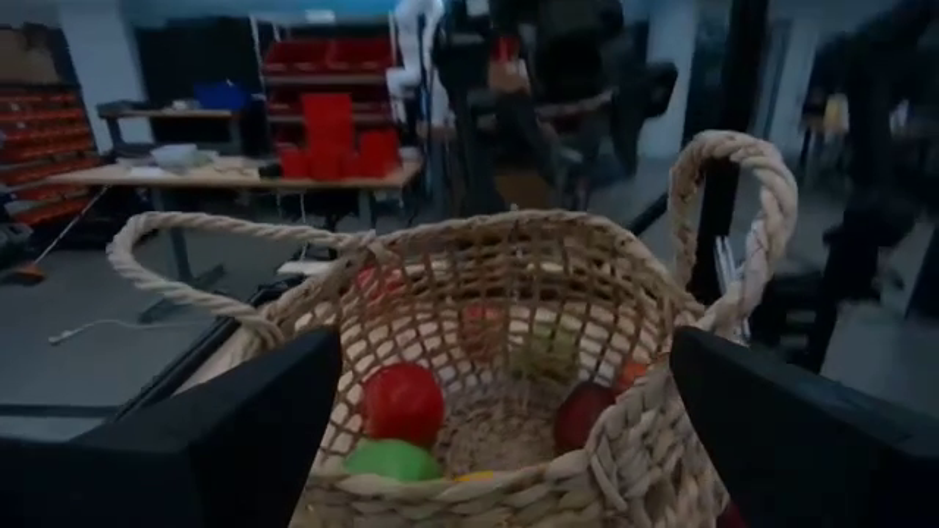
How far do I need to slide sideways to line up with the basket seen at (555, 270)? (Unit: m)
0.060 metres to the right

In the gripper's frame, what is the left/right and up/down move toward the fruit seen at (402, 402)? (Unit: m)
0.075 metres to the left and 0.205 metres down

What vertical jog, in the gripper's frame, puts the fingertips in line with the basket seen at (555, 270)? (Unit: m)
0.087 metres down

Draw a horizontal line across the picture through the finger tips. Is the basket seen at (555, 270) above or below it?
above

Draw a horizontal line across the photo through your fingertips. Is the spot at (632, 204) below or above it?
above

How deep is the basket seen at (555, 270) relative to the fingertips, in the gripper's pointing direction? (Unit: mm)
291 millimetres

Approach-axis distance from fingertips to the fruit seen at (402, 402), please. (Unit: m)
0.265 metres

